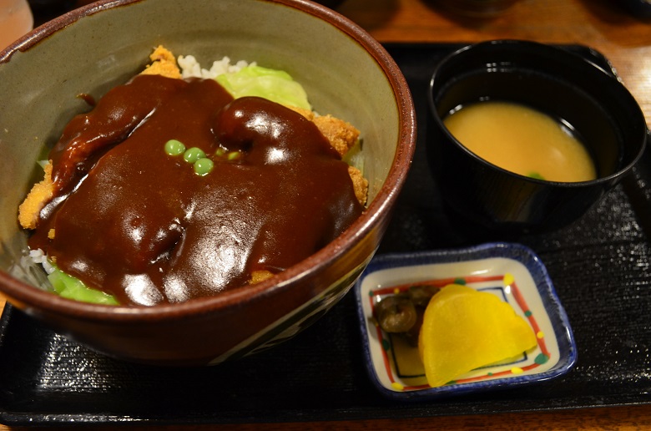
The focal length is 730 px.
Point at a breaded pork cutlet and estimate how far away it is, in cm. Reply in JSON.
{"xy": [171, 70], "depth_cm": 32.4}
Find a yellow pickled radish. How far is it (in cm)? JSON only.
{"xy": [469, 333], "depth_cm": 31.1}
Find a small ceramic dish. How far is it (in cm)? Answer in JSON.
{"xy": [478, 275], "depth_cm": 34.7}
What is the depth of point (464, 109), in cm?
38.7
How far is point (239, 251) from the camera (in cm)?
26.1
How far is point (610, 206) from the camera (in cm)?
37.7
